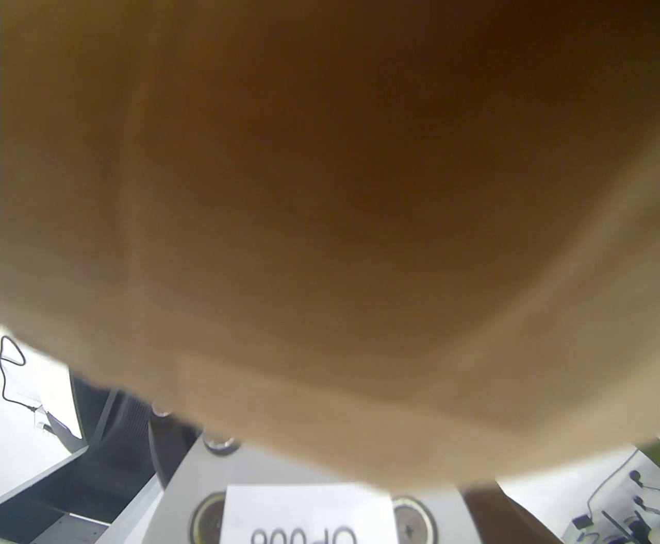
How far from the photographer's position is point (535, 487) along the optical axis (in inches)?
46.67

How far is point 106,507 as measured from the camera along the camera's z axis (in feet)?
1.510

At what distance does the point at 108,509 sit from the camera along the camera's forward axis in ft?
1.505

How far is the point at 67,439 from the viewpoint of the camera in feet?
1.882

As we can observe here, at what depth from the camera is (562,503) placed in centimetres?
119.9

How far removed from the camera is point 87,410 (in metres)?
0.547

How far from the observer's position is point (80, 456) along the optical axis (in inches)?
19.33

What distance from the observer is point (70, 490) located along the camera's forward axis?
17.86 inches

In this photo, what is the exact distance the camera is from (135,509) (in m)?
0.406
